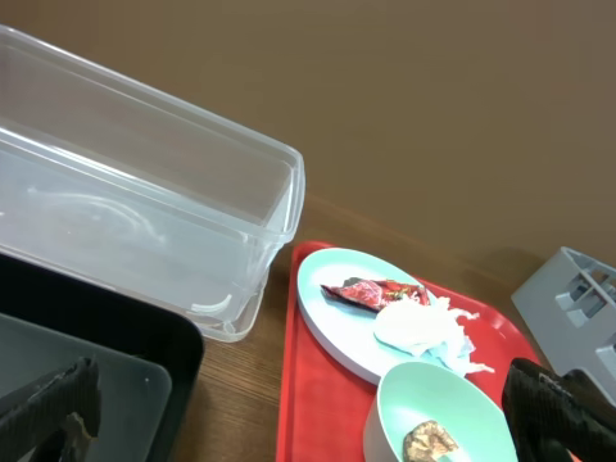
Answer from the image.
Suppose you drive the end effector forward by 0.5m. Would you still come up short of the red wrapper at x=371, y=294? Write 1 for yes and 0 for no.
0

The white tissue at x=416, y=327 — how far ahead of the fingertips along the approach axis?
It's 26.9cm.

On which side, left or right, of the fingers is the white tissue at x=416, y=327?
Confirmed: right.

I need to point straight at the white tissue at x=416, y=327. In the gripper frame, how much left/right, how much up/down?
It's 11.4cm right and 20.3cm down.

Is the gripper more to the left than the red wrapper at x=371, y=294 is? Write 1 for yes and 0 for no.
1

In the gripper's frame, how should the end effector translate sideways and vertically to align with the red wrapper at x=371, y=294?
You'd move 6.9cm right and 17.7cm down.

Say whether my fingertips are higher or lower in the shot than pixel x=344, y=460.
The fingertips are higher in the shot.

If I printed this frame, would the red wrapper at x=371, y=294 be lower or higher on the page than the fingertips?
The red wrapper at x=371, y=294 is higher in the frame.

